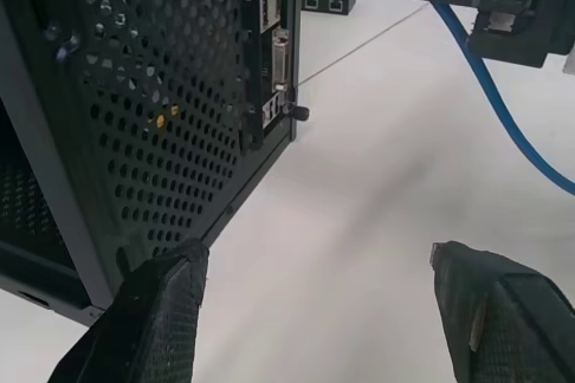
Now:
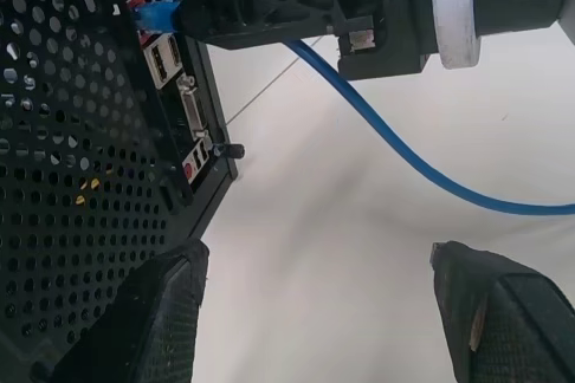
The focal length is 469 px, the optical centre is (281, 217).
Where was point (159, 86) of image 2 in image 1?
[261, 31]
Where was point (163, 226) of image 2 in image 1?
[232, 162]
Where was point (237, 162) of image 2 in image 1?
[298, 124]
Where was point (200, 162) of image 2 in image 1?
[272, 114]
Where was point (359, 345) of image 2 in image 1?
[395, 302]
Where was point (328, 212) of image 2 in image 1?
[378, 185]
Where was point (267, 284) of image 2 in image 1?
[315, 236]
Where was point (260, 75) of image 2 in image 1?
[327, 54]
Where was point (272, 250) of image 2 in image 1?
[322, 208]
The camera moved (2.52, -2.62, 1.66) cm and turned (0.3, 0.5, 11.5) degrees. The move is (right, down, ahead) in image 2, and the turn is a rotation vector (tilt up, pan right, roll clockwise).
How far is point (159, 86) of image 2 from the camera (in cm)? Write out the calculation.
Match in image 1: (261, 31)
Lens distortion: small
Corrected for the turn = (261, 31) rotated by (-0.3, -0.5, -11.5) degrees = (221, 42)
Parallax in x = 221 − 159 = 62 px
Pixels from centre = 221 − 281 = -60 px
Depth = (focal length × move right − pixels from centre × move ahead) ÷ parallax = (469 × 2.52 − (-60) × 1.66) ÷ 62 = (1181.88 − (-99.6)) ÷ 62 = 1281.48 ÷ 62 = 20.7 cm
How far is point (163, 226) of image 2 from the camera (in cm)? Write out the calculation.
Match in image 1: (232, 162)
Lens distortion: small
Corrected for the turn = (232, 162) rotated by (-0.3, -0.5, -11.5) degrees = (218, 176)
Parallax in x = 218 − 163 = 55 px
Pixels from centre = 218 − 281 = -63 px
Depth = (focal length × move right − pixels from centre × move ahead) ÷ parallax = (469 × 2.52 − (-63) × 1.66) ÷ 55 = (1181.88 − (-104.58)) ÷ 55 = 1286.46 ÷ 55 = 23.4 cm
